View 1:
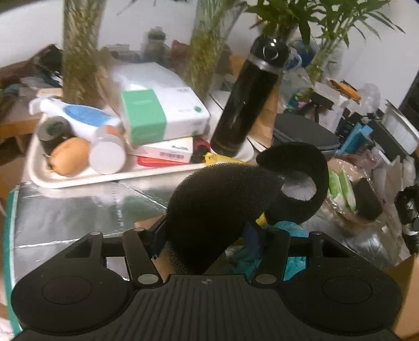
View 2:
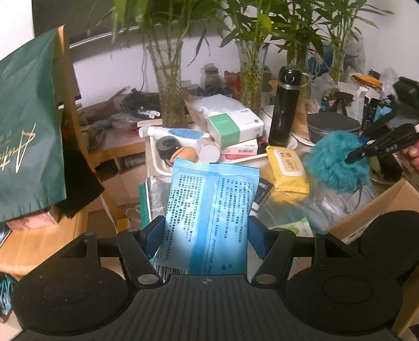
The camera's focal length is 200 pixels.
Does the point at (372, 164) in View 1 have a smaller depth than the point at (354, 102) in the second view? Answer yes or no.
yes
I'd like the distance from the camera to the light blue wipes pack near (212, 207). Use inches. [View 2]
approx. 5.6 inches
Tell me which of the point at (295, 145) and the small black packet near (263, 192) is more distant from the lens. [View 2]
the point at (295, 145)
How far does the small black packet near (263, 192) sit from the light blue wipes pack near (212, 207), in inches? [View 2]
approx. 11.3 inches
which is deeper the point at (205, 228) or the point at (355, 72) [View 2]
the point at (355, 72)
